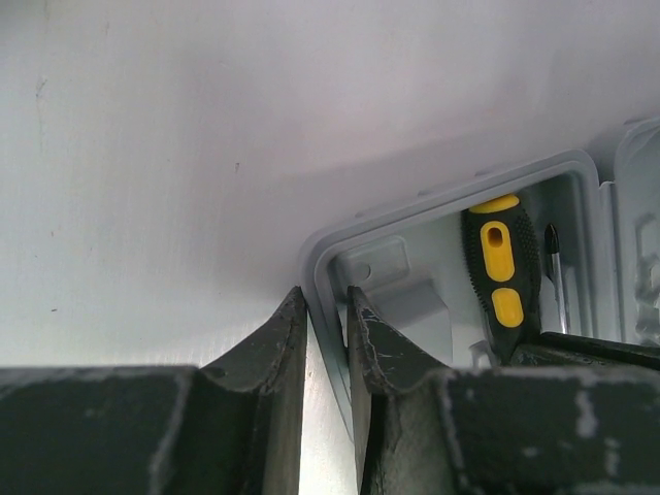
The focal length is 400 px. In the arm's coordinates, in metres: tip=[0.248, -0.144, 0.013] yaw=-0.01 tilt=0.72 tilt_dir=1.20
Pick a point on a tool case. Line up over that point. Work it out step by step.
Tool case: pixel (399, 250)
Where the gripper would land: (327, 298)
Offset right in the picture ≈ 0.029 m
Offset up in the picture ≈ 0.016 m
Picture right, in the arm's axes = (cos(yaw), sin(yaw)) = (cos(-0.01), sin(-0.01)) = (1.000, -0.010)
Picture up, in the arm's axes = (-sin(yaw), cos(yaw)) = (0.010, 1.000)
Move = offset right × picture right + offset up × picture up = 0.029 × (1.000, -0.010) + 0.016 × (0.010, 1.000) = (0.029, 0.016) m
New position = tip + move = (0.248, -0.144) + (0.029, 0.016) = (0.277, -0.128) m
Length of the move = √(0.029² + 0.016²) = 0.033 m
Already lined up (within 0.02 m)? 0.033 ≥ 0.02, so no
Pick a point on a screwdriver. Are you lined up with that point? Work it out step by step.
Screwdriver: pixel (500, 246)
Where the gripper would land: (327, 298)
Offset right in the picture ≈ 0.064 m
Offset up in the picture ≈ 0.018 m
Picture right, in the arm's axes = (cos(yaw), sin(yaw)) = (cos(-0.01), sin(-0.01)) = (1.000, -0.010)
Picture up, in the arm's axes = (-sin(yaw), cos(yaw)) = (0.010, 1.000)
Move = offset right × picture right + offset up × picture up = 0.064 × (1.000, -0.010) + 0.018 × (0.010, 1.000) = (0.064, 0.017) m
New position = tip + move = (0.248, -0.144) + (0.064, 0.017) = (0.312, -0.127) m
Length of the move = √(0.064² + 0.017²) = 0.066 m
Lined up (within 0.02 m)? 0.066 ≥ 0.02, so no
